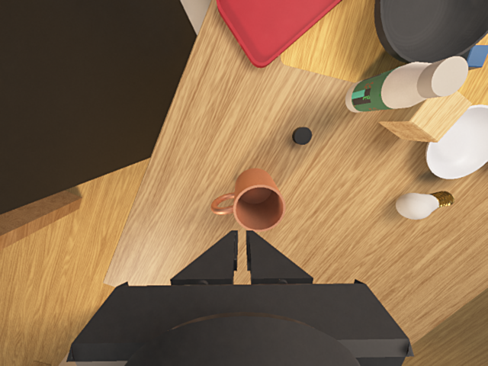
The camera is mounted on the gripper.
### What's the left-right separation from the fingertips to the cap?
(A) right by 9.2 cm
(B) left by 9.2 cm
(A) right by 9.2 cm

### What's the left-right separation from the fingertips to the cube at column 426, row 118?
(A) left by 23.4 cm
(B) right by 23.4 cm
(B) right by 23.4 cm

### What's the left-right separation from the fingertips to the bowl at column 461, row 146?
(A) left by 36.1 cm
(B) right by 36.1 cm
(B) right by 36.1 cm

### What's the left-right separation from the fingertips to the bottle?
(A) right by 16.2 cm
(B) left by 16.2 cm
(A) right by 16.2 cm

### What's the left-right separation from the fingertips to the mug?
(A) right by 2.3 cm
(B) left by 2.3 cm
(A) right by 2.3 cm

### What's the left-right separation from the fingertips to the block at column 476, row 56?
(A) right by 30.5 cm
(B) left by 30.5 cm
(A) right by 30.5 cm

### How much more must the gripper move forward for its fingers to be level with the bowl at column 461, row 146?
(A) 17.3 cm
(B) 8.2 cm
(A) 17.3 cm

